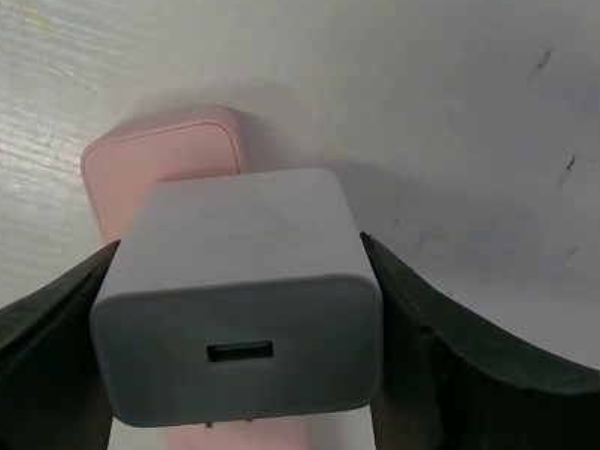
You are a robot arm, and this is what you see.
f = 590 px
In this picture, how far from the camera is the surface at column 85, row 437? Approximately 0.110 m
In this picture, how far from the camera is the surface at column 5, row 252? Approximately 0.191 m
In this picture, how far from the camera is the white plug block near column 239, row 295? Approximately 0.105 m
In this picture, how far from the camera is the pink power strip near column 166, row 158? Approximately 0.156 m
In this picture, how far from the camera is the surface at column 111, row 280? Approximately 0.109 m
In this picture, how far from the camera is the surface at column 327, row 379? Approximately 0.114 m
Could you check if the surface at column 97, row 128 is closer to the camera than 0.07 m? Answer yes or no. No
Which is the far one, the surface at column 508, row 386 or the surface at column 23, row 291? The surface at column 23, row 291
